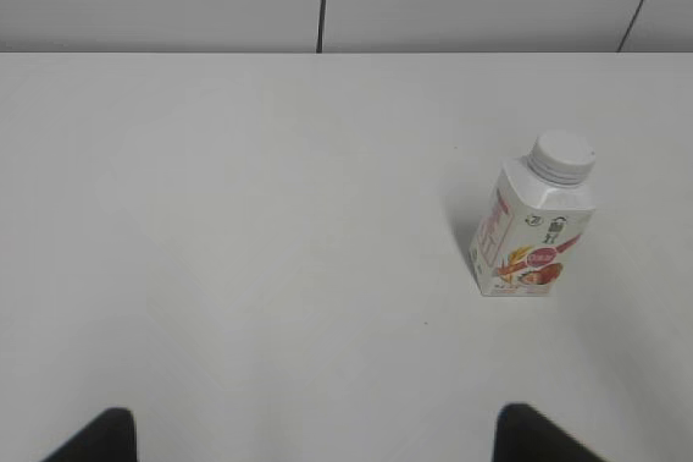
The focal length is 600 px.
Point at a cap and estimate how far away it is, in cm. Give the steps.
Pixel: (559, 155)
Edges: (536, 141), (589, 171)
Size in pixels = sqrt((589 - 536)^2 + (171 - 141)^2) = 61 px
Physical size: about 3.3 cm
Distance from the camera = focal length * physical size / size in pixels = 600 * 3.3 / 61 = 32.5 cm
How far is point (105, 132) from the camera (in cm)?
52.6
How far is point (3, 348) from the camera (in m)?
0.382
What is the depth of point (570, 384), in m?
0.379
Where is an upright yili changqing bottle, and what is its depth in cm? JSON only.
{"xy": [531, 232], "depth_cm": 36.3}
